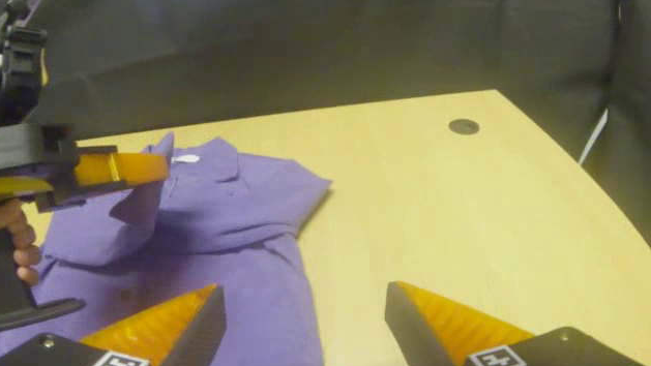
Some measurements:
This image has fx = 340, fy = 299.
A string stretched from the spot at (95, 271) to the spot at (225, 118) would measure 45.7 cm.
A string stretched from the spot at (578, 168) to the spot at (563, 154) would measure 4.0 cm.
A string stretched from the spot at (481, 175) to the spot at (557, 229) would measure 13.8 cm.
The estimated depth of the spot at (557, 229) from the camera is 31.5 cm.
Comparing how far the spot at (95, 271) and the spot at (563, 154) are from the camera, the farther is the spot at (563, 154).
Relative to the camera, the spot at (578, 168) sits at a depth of 38.4 cm.
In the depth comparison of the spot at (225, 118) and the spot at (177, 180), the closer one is the spot at (177, 180).
